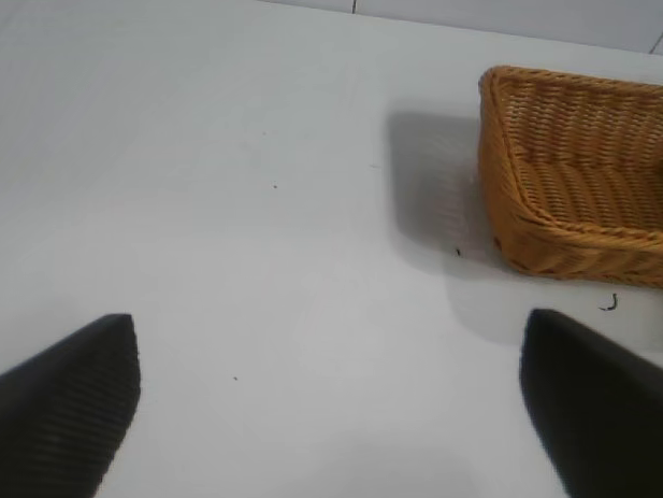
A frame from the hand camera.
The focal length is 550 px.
> The surface at column 92, row 245 is how far from the camera? Tell me briefly.
Roughly 43.6 cm.
> How far into the scene is the surface at column 544, row 79, counting from the camera? Tell me briefly.
About 48.7 cm from the camera.
> Work out how far the surface at column 649, row 285 is from the camera's viewpoint. Tell me briefly.
It's about 46.1 cm away.
> Which is the far one, the surface at column 249, row 157 or the surface at column 268, row 286? Tell me briefly.
the surface at column 249, row 157
